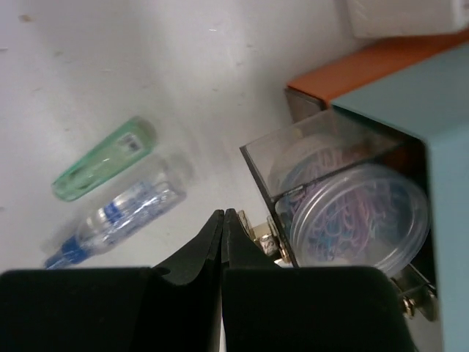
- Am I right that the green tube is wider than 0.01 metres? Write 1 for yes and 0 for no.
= 1
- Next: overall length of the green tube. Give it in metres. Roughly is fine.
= 0.09
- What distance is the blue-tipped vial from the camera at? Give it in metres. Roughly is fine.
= 0.23
